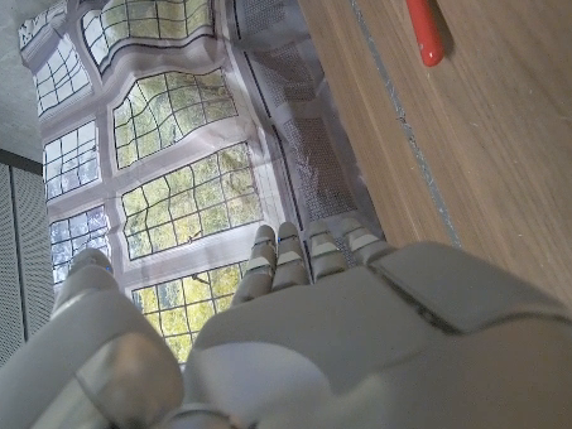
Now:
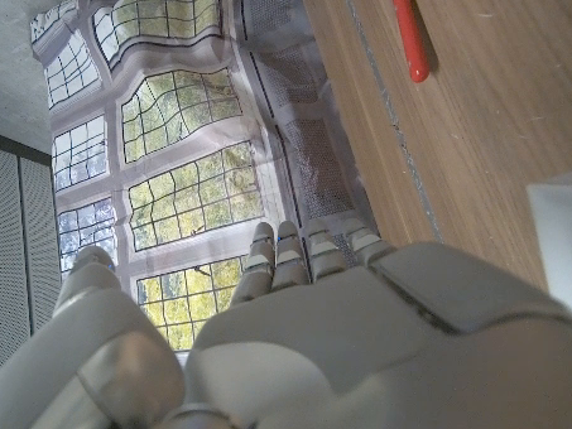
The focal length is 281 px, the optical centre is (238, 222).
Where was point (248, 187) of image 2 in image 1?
[245, 190]
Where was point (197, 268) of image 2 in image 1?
[195, 275]
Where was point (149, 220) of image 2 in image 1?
[144, 227]
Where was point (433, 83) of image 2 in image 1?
[448, 68]
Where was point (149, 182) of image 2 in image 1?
[143, 188]
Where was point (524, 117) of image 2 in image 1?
[567, 95]
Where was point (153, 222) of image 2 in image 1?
[148, 229]
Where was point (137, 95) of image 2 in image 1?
[128, 98]
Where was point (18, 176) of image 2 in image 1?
[10, 186]
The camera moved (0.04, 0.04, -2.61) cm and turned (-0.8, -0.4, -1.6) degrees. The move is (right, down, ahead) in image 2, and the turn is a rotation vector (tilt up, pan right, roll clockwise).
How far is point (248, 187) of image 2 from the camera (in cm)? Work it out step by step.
In image 1: (245, 190)
Lens distortion: small
With the camera's turn undone = (245, 190) rotated by (0.8, 0.4, 1.6) degrees = (248, 186)
Parallax in y = 186 - 187 = -1 px, too small to triangulate
Estimated depth ≈ 60.6 cm
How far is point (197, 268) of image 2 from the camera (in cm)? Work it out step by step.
In image 1: (195, 275)
Lens distortion: small
With the camera's turn undone = (195, 275) rotated by (0.8, 0.4, 1.6) degrees = (196, 270)
Parallax in y = 270 - 268 = 2 px, too small to triangulate
Estimated depth ≈ 63.1 cm
